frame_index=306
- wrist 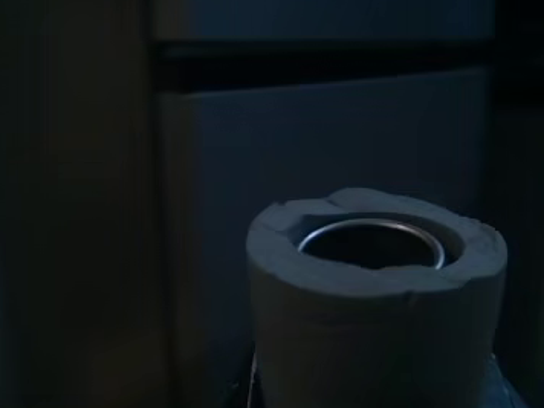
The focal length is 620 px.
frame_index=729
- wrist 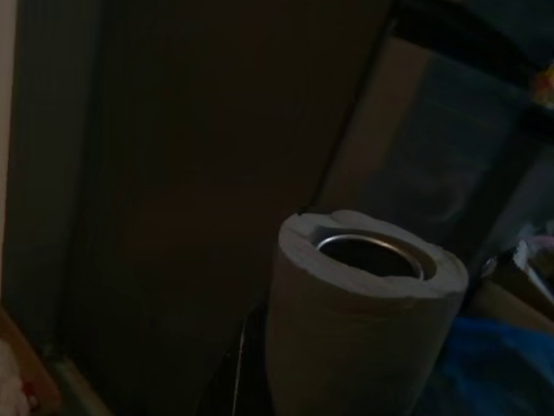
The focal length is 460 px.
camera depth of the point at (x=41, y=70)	68.3 centimetres
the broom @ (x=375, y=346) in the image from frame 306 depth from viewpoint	5.8 centimetres
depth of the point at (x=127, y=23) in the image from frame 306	50.4 centimetres
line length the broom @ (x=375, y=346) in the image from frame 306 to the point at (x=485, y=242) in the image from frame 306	2.1 centimetres
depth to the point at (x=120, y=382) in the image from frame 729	83.2 centimetres
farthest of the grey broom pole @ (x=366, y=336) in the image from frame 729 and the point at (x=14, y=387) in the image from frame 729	The point at (x=14, y=387) in the image from frame 729
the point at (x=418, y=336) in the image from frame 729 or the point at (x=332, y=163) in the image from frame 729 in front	The point at (x=418, y=336) in the image from frame 729
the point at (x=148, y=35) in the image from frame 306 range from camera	49.7 centimetres
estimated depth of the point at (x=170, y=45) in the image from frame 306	49.1 centimetres
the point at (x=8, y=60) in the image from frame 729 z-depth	65.6 centimetres
